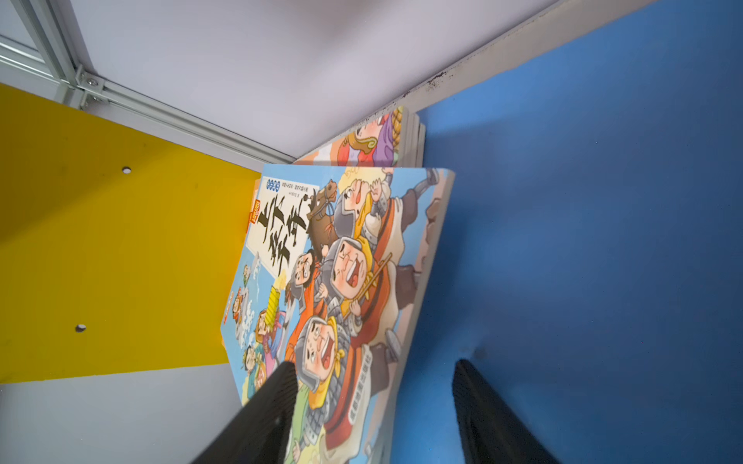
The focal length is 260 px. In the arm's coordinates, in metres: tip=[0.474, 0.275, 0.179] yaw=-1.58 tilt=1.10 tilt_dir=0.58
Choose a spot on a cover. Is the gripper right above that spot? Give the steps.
Cover: pixel (334, 269)
Going straight down, the gripper lands at: (372, 376)
Offset right in the image ≈ -0.029 m
Offset up in the image ≈ 0.042 m
Image right, in the arm's axes = (cos(yaw), sin(yaw)) = (cos(-1.58), sin(-1.58)) = (-0.009, -1.000)
Image up, in the arm's axes = (-sin(yaw), cos(yaw)) = (1.000, -0.009)
Move = offset right × image right + offset up × image up = -0.029 × (-0.009, -1.000) + 0.042 × (1.000, -0.009) = (0.042, 0.029) m
Goal = tip + move = (0.474, 0.275) + (0.042, 0.029) = (0.516, 0.304) m
Distance to move = √(0.042² + 0.029²) = 0.051 m
Lined up (within 0.02 m)? 0.051 ≥ 0.02, so no
